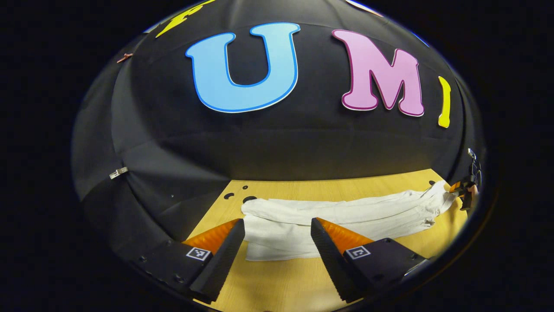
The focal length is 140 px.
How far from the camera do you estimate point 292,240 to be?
0.984ft

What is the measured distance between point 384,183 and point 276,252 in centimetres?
51.8

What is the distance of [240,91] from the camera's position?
0.309 meters

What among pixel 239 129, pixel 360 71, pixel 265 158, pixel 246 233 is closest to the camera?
pixel 360 71

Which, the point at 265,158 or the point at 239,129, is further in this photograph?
the point at 265,158

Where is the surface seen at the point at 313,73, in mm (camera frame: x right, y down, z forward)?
(90, -241, 272)

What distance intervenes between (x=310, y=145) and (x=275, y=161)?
0.455ft

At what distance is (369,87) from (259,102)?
0.305 meters

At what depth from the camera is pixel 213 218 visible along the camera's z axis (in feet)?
1.297

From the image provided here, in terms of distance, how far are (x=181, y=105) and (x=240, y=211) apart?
0.449 metres

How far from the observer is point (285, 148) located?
43.6 centimetres

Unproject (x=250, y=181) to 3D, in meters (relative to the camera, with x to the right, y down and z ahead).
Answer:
(-0.115, 0.114, 0.599)

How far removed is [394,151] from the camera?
1.251ft

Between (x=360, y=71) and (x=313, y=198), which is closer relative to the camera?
(x=360, y=71)

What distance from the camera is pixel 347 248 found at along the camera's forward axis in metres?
0.072

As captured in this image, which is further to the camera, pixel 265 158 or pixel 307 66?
pixel 265 158

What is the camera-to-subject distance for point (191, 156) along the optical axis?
49.2 cm

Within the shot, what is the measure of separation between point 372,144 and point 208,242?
49.6 cm

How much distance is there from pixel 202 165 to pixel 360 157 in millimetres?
627

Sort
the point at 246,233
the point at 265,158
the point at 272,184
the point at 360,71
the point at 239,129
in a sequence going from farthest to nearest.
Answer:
the point at 272,184 → the point at 265,158 → the point at 239,129 → the point at 246,233 → the point at 360,71

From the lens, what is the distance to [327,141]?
400 millimetres

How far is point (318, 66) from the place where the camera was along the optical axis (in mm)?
259

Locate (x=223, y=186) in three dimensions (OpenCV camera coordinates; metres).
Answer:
(-0.253, 0.149, 0.619)
